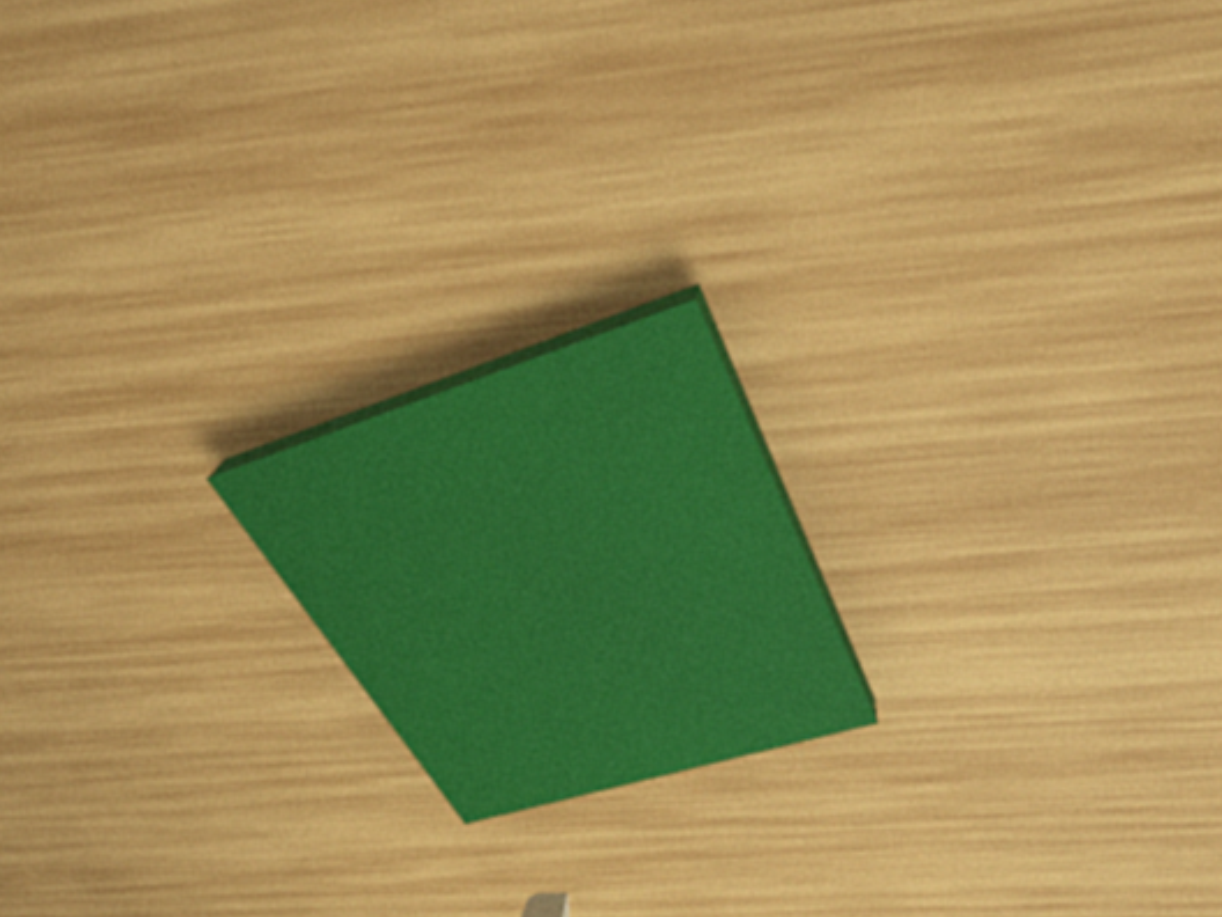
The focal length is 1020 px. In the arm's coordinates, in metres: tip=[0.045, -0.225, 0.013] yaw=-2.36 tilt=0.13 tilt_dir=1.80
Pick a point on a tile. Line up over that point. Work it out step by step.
Tile: at (561, 566)
Going straight down, the gripper lands at: (910, 439)
Error right in the picture ~ -0.069 m
Error up in the picture ~ -0.030 m
Picture right, in the arm's axes = (cos(yaw), sin(yaw)) = (cos(-2.36), sin(-2.36)) = (-0.710, -0.704)
Picture up, in the arm's axes = (-sin(yaw), cos(yaw)) = (0.704, -0.710)
Move = error right * picture right + error up * picture up = -0.069 * (-0.710, -0.704) + (-0.030) * (0.704, -0.710) = (0.028, 0.070) m
Target = tip + move = (0.045, -0.225) + (0.028, 0.070) = (0.073, -0.155) m
Distance to move = sqrt(0.028**2 + 0.070**2) = 0.075 m
Already lined up (within 0.02 m)? 0.075 >= 0.02, so no
